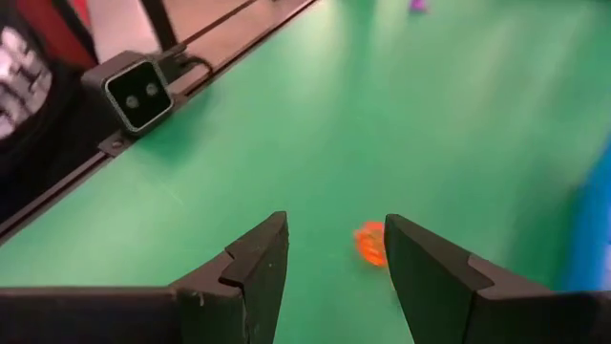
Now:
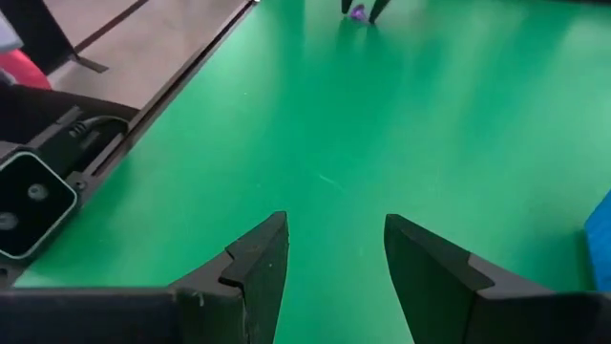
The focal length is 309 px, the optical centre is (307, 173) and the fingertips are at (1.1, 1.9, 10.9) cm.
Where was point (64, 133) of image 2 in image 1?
[172, 58]
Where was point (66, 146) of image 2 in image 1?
[171, 67]
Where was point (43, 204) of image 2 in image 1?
[153, 99]
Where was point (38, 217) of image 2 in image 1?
[149, 107]
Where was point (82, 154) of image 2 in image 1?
[180, 76]
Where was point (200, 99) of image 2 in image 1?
[271, 59]
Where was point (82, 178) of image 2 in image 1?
[177, 94]
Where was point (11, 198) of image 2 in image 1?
[136, 87]
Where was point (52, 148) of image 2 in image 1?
[163, 65]
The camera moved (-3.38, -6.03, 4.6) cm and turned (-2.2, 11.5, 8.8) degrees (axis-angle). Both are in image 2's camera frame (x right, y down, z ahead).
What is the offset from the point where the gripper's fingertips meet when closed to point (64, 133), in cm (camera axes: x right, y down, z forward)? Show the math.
Same point in image 1: (172, 58)
Lens distortion: small
Without the rotation = (172, 58) rotated by (2.2, -11.5, -8.8) degrees = (67, 59)
Disparity in y = 59 - 133 = -74 px
Pixels from centre = 59 - 173 = -114 px
Depth = (focal length · move down - pixels from centre · move ahead) / disparity = (309 · (-6.03) - (-114) · 4.6) / (-74) = (-1863.27 - (-524.4)) / (-74) = -1338.87 / (-74) = 18.1 cm
Right of the camera ≈ -14.5 cm
Down from the camera ≈ -2.4 cm
From the fingertips = (right, down, depth) - fingertips = (-14.5, -2.4, 18.1) - (1.1, 1.9, 10.9) = (-15.6, -4.3, 7.2) cm
Between the fingers? no
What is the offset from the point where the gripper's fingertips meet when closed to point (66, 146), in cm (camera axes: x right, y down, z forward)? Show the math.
Same point in image 1: (171, 67)
Lens distortion: small
Without the rotation = (171, 67) rotated by (2.2, -11.5, -8.8) degrees = (67, 70)
Disparity in y = 70 - 146 = -76 px
Pixels from centre = 70 - 173 = -103 px
Depth = (focal length · move down - pixels from centre · move ahead) / disparity = (309 · (-6.03) - (-103) · 4.6) / (-76) = (-1863.27 - (-473.8)) / (-76) = -1389.47 / (-76) = 18.3 cm
Right of the camera ≈ -14.5 cm
Down from the camera ≈ -1.6 cm
From the fingertips = (right, down, depth) - fingertips = (-14.5, -1.6, 18.3) - (1.1, 1.9, 10.9) = (-15.6, -3.5, 7.4) cm
Between the fingers? no
